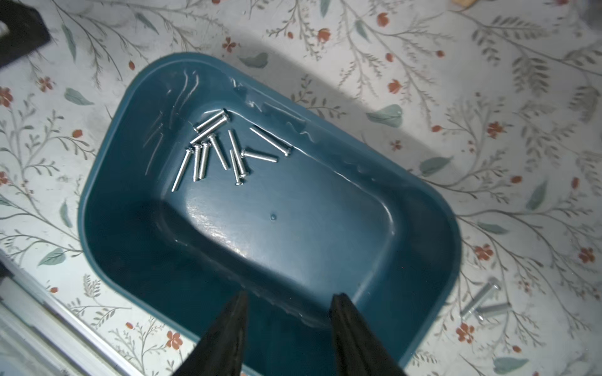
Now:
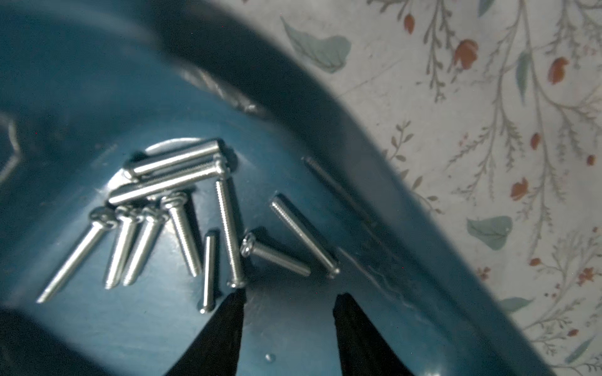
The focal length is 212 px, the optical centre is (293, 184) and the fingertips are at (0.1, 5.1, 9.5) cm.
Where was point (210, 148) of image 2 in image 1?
[221, 113]
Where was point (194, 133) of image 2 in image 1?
[214, 107]
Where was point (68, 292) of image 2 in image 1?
[182, 185]
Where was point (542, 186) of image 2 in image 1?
[410, 79]
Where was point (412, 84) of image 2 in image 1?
[302, 58]
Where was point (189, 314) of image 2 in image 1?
[229, 191]
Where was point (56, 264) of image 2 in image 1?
[176, 173]
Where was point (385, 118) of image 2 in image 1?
[294, 77]
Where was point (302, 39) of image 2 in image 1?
[247, 60]
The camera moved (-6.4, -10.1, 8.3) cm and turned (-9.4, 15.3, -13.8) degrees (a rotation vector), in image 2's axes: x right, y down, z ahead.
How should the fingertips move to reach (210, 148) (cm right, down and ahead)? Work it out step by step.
In image 1: (221, 113)
Lens distortion: small
Without the rotation = (221, 113) rotated by (9.4, -15.3, 13.8) degrees = (170, 32)
Parallax in y = 32 - 148 = -116 px
Pixels from centre = 32 - 184 = -152 px
Depth = (focal length · move down - pixels from centre · move ahead) / parallax = (212 · (-10.1) - (-152) · 8.3) / (-116) = (-2141.2 - (-1261.6)) / (-116) = -879.6 / (-116) = 7.6 cm
Right of the camera = (x - centre x) · depth / focal length = (210 - 293) · 7.6 / 212 = -3.0 cm
Down from the camera = (y - centre y) · depth / focal length = (148 - 184) · 7.6 / 212 = -1.3 cm
From the fingertips = (right, down, depth) - fingertips = (-3.0, -1.3, 7.6) - (0.1, 5.1, 9.5) = (-3.1, -6.4, -1.9) cm
Would closing now pinch that exact spot? no
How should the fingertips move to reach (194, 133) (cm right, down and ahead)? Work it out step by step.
In image 1: (214, 107)
Lens distortion: small
Without the rotation = (214, 107) rotated by (9.4, -15.3, 13.8) degrees = (162, 20)
Parallax in y = 20 - 133 = -113 px
Pixels from centre = 20 - 184 = -164 px
Depth = (focal length · move down - pixels from centre · move ahead) / parallax = (212 · (-10.1) - (-164) · 8.3) / (-113) = (-2141.2 - (-1361.2)) / (-113) = -780 / (-113) = 6.9 cm
Right of the camera = (x - centre x) · depth / focal length = (194 - 293) · 6.9 / 212 = -3.2 cm
Down from the camera = (y - centre y) · depth / focal length = (133 - 184) · 6.9 / 212 = -1.7 cm
From the fingertips = (right, down, depth) - fingertips = (-3.2, -1.7, 6.9) - (0.1, 5.1, 9.5) = (-3.3, -6.8, -2.6) cm
Would closing now pinch that exact spot? no
